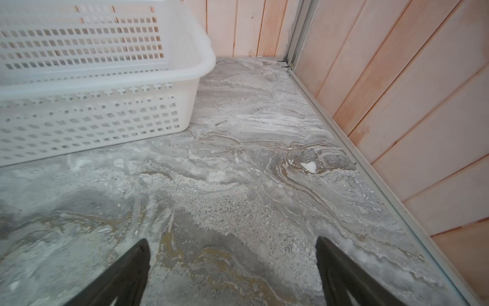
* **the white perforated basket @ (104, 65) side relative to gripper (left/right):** Left.
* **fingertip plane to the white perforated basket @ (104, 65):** 29.1 cm.
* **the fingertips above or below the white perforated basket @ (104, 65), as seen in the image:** Below.
